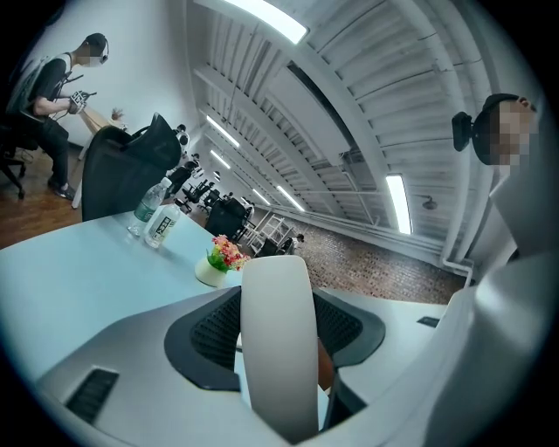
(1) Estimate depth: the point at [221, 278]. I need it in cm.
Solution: 47 cm.
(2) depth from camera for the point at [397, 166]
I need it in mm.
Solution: 1632 mm.
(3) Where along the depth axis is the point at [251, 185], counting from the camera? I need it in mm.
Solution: 5616 mm.
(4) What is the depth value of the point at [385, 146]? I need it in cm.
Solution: 154 cm.
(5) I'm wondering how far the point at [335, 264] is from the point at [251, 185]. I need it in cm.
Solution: 455 cm.
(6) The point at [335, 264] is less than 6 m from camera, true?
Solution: Yes.
